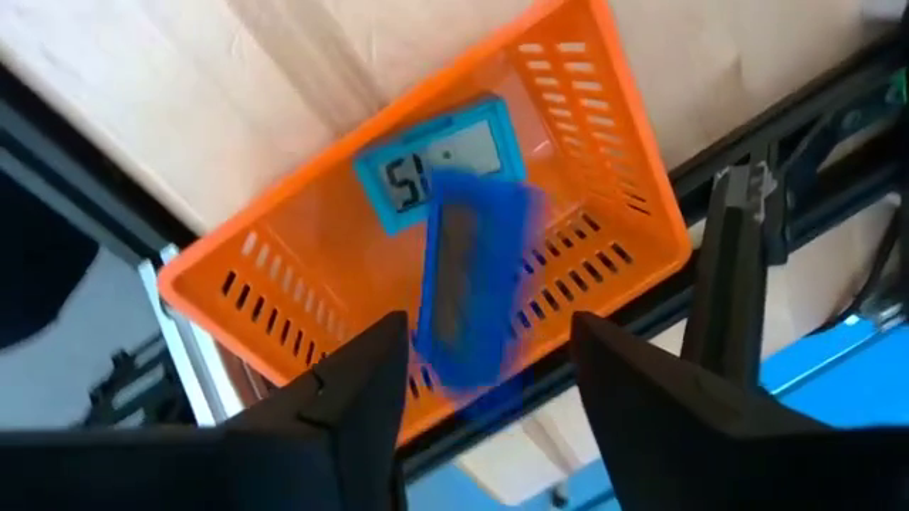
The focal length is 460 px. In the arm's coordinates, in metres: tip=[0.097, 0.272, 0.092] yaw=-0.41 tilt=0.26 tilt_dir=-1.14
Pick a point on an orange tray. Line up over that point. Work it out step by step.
Orange tray: at (298, 274)
Spot straight below the gripper: (432, 181)
Gap right in the picture ≈ -0.059 m
Gap up in the picture ≈ -0.032 m
Picture right, in the arm's axes = (cos(yaw), sin(yaw)) = (cos(-0.41), sin(-0.41)) = (0.917, -0.399)
Picture up, in the arm's axes = (-sin(yaw), cos(yaw)) = (0.399, 0.917)
Move = gap right · picture right + gap up · picture up = -0.059 · (0.917, -0.399) + (-0.032) · (0.399, 0.917) = (-0.067, -0.006) m
Goal = tip + move = (0.097, 0.272) + (-0.067, -0.006) = (0.030, 0.266) m
Distance to move = √((-0.067)² + (-0.006)²) = 0.067 m
Lined up to begin with (within 0.02 m)? 0.067 ≥ 0.02, so no
